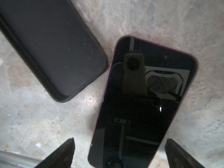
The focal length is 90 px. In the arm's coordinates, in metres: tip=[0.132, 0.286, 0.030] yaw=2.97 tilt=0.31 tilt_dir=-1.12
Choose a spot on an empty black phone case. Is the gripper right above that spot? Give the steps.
Empty black phone case: at (49, 47)
Going straight down, the gripper lands at: (118, 138)
Offset right in the picture: about -0.073 m
Offset up in the picture: about 0.089 m
Picture right, in the arm's axes = (cos(yaw), sin(yaw)) = (cos(2.97), sin(2.97)) = (-0.985, 0.171)
Picture up, in the arm's axes = (-sin(yaw), cos(yaw)) = (-0.171, -0.985)
Move = offset right * picture right + offset up * picture up = -0.073 * (-0.985, 0.171) + 0.089 * (-0.171, -0.985) = (0.057, -0.100) m
Target = tip + move = (0.132, 0.286) + (0.057, -0.100) = (0.189, 0.186) m
Length of the move = sqrt(0.057^2 + (-0.100)^2) = 0.115 m
Lined up (within 0.02 m)? 0.115 >= 0.02, so no
